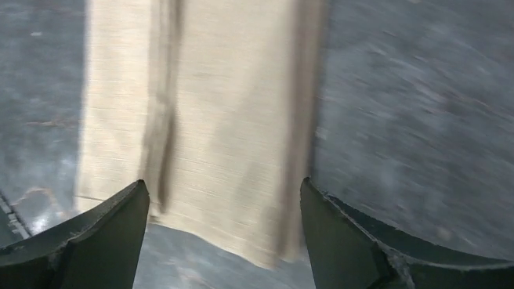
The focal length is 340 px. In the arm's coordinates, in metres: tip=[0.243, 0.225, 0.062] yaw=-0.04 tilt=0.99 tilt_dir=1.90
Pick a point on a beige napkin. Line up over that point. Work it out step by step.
Beige napkin: at (204, 27)
Going straight down, the gripper lands at: (265, 180)
Offset right in the picture ≈ -0.041 m
Offset up in the picture ≈ 0.094 m
Picture right, in the arm's axes = (cos(yaw), sin(yaw)) = (cos(-0.04), sin(-0.04)) = (0.999, -0.040)
Picture up, in the arm's axes = (-sin(yaw), cos(yaw)) = (0.040, 0.999)
Move = offset right · picture right + offset up · picture up = -0.041 · (0.999, -0.040) + 0.094 · (0.040, 0.999) = (-0.037, 0.096) m
Goal = tip + move = (0.243, 0.225) + (-0.037, 0.096) = (0.206, 0.321) m
Length of the move = √((-0.037)² + 0.096²) = 0.103 m
Already lined up (within 0.02 m)? 0.103 ≥ 0.02, so no
